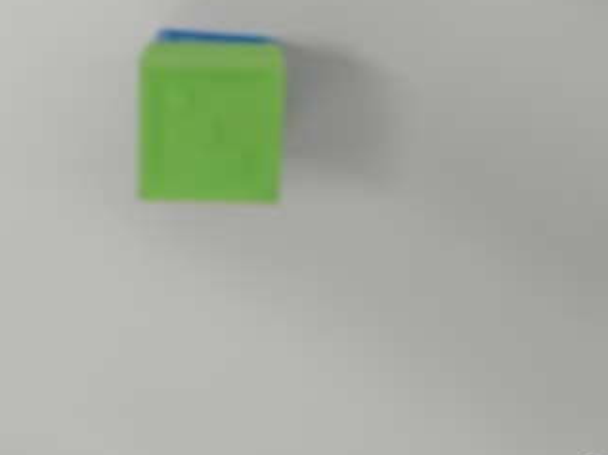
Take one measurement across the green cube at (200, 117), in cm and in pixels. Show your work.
Real size ≈ 5.2 cm
Opposite edges: (140, 117), (282, 117)
Apparent size = 282 - 140 = 142 px
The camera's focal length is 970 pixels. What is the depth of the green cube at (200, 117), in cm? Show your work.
Distance from the camera = focal length × real size / apparent size = 970 × 5.2 / 142 = 35.5 cm
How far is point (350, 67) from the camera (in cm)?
45.4
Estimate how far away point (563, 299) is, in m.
0.483
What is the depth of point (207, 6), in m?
0.447
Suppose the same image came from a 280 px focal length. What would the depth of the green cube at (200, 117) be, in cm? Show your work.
Distance from the camera = focal length × real size / apparent size = 280 × 5.2 / 142 = 10.3 cm
